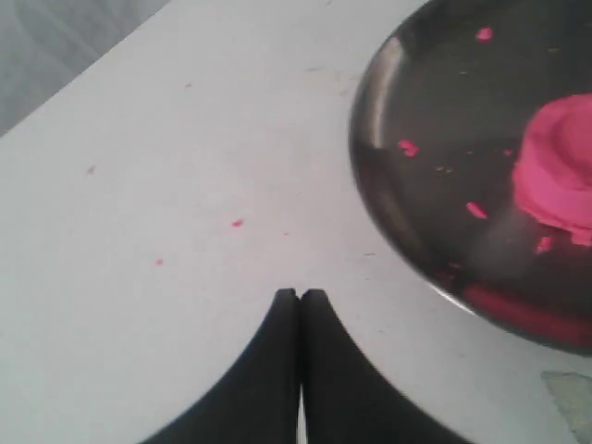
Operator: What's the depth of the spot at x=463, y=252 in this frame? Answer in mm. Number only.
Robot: 251
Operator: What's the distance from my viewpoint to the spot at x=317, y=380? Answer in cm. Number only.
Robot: 7.7
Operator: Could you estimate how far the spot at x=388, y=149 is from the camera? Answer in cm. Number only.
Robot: 29.5
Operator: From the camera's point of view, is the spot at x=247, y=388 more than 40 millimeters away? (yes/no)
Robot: yes
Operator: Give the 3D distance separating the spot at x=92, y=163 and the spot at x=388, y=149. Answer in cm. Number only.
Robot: 26.9
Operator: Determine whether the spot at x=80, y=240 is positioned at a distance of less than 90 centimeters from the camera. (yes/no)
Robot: yes
